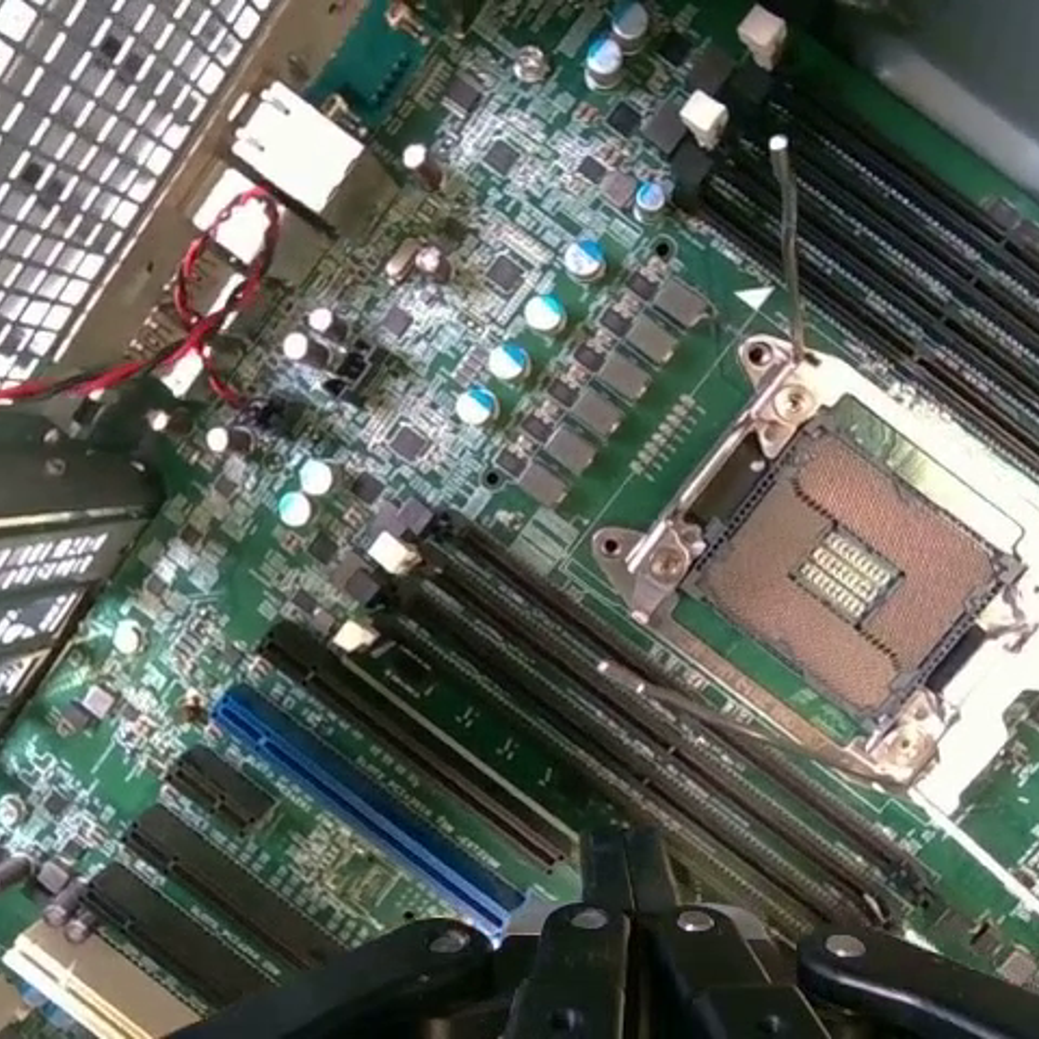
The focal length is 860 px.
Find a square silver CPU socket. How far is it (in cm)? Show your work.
Position in the image: (847, 572)
Opposite edges: (707, 454), (1018, 696)
Apparent span = sqrt((1018 - 707)^2 + (696 - 454)^2) = 394 px
True span: about 8.8 cm
Distance = focal length * true span / apparent span = 860 * 8.8 / 394 = 19.2 cm
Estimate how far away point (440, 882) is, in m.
0.205
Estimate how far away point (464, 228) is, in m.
0.200
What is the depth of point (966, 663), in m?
0.194
